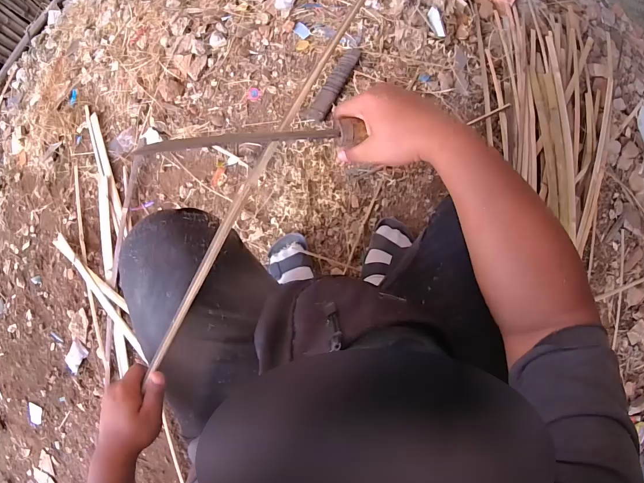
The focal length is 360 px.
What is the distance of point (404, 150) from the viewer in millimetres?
343

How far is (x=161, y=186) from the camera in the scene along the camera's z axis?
87.1cm

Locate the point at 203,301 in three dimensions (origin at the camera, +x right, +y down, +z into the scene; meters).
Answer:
(-0.136, 0.072, 0.397)

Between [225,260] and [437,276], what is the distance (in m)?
0.255

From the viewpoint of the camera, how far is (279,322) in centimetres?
33.8

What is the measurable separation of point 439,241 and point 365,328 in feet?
0.560

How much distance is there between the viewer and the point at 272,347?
1.011 feet

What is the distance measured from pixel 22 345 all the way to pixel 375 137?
1232 millimetres

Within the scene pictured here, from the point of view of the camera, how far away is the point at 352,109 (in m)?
0.365

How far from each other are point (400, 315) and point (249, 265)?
0.208m

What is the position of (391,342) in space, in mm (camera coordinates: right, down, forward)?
(56, 79, 271)

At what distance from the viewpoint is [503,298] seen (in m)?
0.311

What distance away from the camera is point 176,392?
0.405 metres

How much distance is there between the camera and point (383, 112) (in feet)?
1.116

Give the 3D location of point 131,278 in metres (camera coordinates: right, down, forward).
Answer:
(-0.234, 0.049, 0.397)

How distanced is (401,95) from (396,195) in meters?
0.469

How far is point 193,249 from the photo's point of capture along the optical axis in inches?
16.15
